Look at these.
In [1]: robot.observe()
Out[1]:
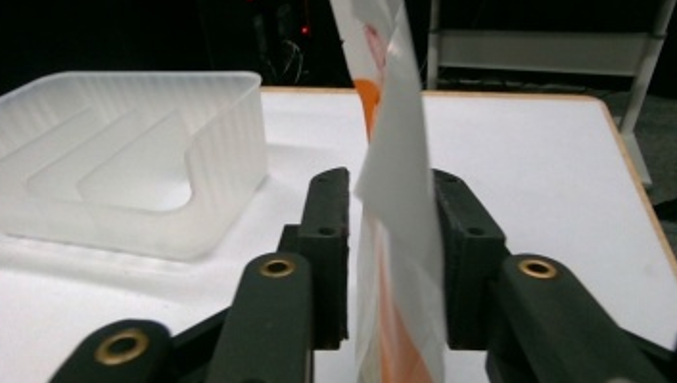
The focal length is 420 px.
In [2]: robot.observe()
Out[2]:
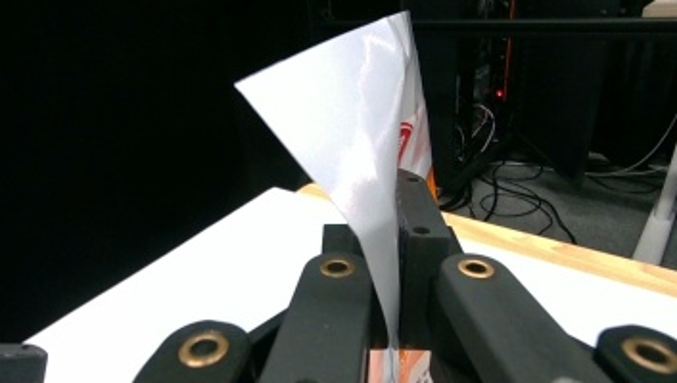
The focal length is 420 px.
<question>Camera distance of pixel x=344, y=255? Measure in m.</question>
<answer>0.079 m.</answer>
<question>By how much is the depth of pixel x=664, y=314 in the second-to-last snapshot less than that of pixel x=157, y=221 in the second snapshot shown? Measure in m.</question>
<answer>0.873 m.</answer>
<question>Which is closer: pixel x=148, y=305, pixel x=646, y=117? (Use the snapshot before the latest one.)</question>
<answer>Pixel x=148, y=305.</answer>
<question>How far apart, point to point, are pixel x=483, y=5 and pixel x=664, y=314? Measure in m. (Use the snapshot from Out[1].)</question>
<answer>1.604 m.</answer>
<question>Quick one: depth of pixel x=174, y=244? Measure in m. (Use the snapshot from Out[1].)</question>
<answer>0.291 m.</answer>
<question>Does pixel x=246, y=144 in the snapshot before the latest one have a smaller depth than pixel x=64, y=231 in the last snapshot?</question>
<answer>Yes.</answer>
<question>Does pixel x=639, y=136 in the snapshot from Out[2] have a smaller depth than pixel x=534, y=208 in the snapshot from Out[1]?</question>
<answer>No.</answer>
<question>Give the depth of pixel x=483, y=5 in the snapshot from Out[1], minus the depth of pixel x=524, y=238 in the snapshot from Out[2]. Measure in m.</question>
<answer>1.154 m.</answer>
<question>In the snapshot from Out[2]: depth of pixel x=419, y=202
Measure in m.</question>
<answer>0.093 m.</answer>
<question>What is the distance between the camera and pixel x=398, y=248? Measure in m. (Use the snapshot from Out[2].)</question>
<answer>0.081 m.</answer>
